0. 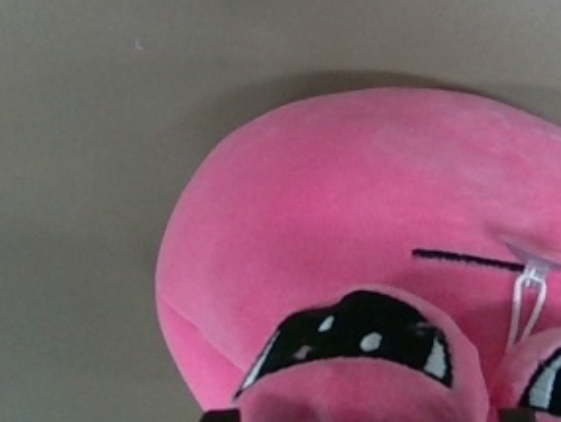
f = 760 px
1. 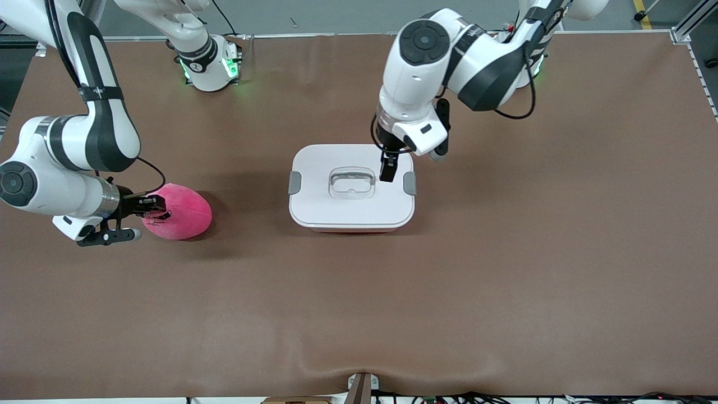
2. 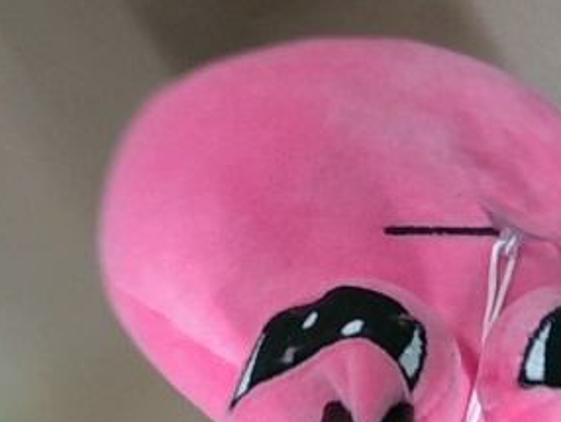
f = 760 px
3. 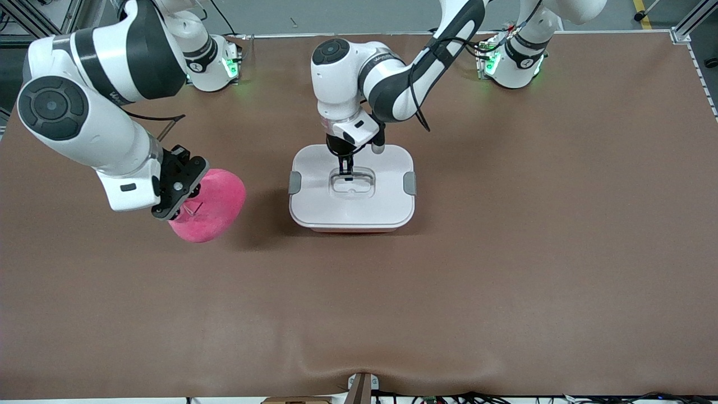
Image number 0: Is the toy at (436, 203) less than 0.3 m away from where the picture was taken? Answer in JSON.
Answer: {"result": true}
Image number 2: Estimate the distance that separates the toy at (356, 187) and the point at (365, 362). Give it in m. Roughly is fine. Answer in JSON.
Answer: {"result_m": 0.07}
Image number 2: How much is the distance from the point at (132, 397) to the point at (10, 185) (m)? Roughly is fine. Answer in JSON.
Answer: {"result_m": 0.18}
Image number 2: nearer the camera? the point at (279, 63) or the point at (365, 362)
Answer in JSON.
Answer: {"result": "point at (365, 362)"}
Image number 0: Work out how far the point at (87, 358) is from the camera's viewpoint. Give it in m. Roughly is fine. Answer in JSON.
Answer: {"result_m": 0.39}
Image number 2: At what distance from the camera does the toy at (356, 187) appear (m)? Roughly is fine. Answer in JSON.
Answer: {"result_m": 0.21}
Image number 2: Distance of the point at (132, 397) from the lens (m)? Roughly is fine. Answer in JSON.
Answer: {"result_m": 0.62}
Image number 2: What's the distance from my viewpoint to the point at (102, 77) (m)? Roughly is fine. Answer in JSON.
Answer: {"result_m": 0.54}
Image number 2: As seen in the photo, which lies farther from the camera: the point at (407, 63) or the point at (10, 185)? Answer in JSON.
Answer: {"result": "point at (10, 185)"}
